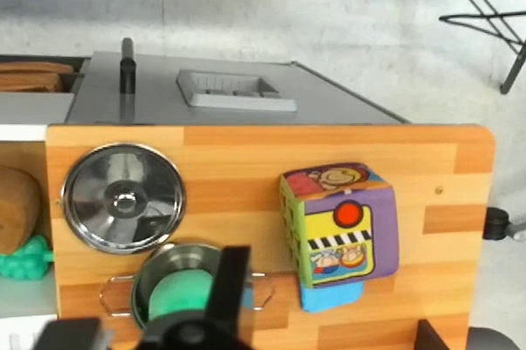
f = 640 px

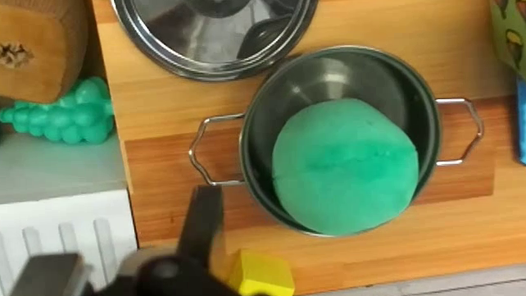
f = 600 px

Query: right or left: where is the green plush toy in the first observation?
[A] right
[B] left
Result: B
